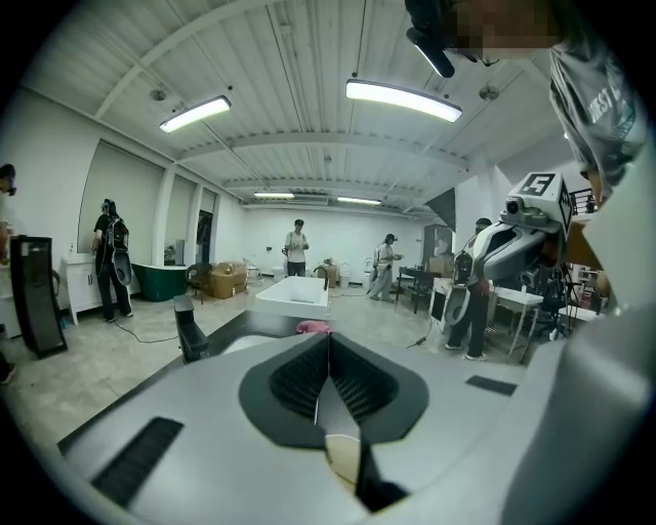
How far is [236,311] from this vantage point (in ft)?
7.409

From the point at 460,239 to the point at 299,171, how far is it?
3685 mm

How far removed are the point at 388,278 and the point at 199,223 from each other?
5147 mm

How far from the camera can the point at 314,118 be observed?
1663 millimetres

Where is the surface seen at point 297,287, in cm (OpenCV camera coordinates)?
(-54.5, 46.9, 264.6)

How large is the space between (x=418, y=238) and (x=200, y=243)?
6591 millimetres

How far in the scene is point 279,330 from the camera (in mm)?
565

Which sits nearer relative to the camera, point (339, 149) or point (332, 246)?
point (339, 149)

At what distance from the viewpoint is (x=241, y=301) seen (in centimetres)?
265.8

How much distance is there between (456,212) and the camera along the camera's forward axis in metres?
2.530

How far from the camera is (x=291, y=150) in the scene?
2.437 m

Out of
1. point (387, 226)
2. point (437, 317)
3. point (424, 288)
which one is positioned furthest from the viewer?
point (387, 226)

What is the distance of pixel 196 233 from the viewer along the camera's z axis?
123.84 inches

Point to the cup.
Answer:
(343, 457)

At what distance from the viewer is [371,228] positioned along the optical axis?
4.725m

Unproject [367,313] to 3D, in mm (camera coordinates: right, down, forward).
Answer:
(742, 1019, 2873)

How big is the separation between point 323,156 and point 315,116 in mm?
1007

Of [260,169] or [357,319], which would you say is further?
[260,169]
